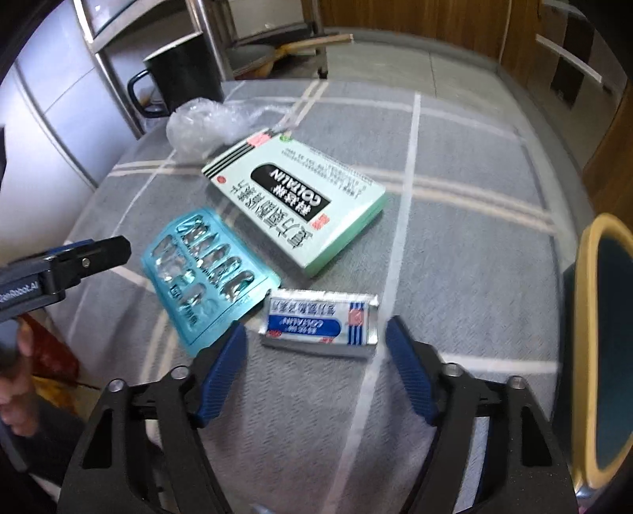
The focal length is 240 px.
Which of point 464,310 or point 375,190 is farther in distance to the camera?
point 375,190

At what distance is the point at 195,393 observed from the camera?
0.209ft

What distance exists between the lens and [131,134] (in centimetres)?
44.8

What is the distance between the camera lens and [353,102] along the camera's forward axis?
0.223 metres

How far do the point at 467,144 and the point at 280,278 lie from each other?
0.209 m

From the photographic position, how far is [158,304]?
13.7 centimetres

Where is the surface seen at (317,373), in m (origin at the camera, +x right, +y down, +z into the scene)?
(0.000, 0.057, 0.113)

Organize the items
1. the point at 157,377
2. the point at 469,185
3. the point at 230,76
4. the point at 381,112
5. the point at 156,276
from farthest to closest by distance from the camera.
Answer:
1. the point at 230,76
2. the point at 381,112
3. the point at 469,185
4. the point at 156,276
5. the point at 157,377

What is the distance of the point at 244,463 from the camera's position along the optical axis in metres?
0.090

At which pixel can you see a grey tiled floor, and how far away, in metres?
(396,59), 0.840 metres

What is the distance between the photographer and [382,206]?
0.483 ft

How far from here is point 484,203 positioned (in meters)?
0.150

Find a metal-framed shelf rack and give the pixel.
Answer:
(218, 46)

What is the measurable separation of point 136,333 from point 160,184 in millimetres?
146

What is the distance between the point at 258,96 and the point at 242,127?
10.6cm

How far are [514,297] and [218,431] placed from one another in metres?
0.193

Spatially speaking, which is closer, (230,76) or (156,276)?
(156,276)

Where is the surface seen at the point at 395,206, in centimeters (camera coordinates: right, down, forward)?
(5.2, -3.6, 15.5)

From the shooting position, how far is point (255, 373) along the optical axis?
115mm
